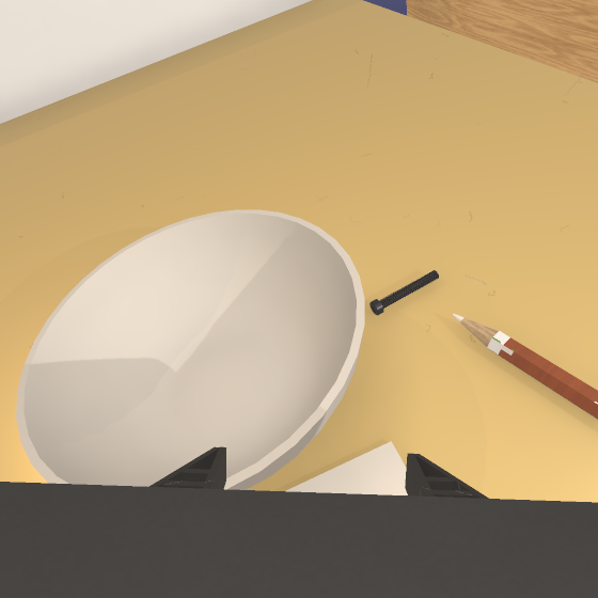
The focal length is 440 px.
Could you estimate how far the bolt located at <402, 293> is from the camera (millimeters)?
Somewhere near 221 millimetres.
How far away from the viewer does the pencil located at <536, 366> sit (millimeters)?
I'd say 177 millimetres.
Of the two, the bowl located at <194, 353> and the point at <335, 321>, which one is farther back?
The bowl located at <194, 353> is further.
